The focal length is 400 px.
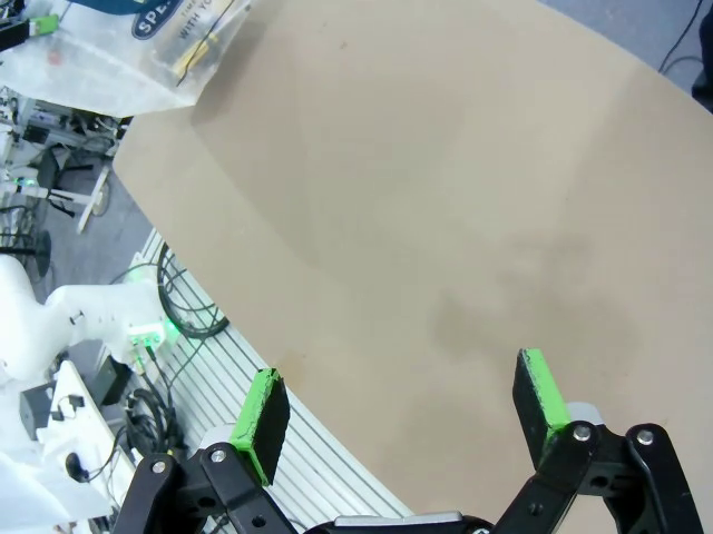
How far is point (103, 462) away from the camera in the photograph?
1.977 ft

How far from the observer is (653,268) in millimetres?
359

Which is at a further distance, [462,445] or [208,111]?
[208,111]

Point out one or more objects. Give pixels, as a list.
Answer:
- bag [134, 50]

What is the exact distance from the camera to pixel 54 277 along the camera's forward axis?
2.283 meters

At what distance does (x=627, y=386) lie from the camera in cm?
35.6

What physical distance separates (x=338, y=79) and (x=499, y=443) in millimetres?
516

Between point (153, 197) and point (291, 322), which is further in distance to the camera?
point (153, 197)

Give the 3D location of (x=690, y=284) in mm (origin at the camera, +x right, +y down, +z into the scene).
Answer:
(358, 12, 340)

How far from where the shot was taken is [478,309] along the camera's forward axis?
428mm

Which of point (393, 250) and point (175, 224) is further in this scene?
point (175, 224)

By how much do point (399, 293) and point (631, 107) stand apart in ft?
1.196

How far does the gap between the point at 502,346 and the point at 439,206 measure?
174 mm

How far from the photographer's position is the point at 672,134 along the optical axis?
356 millimetres

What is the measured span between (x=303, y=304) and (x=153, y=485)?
42.8 centimetres

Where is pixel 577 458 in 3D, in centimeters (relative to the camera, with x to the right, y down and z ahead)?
(5.0, 4.3, 7.8)

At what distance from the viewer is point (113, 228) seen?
206.1 cm

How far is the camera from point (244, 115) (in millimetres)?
584
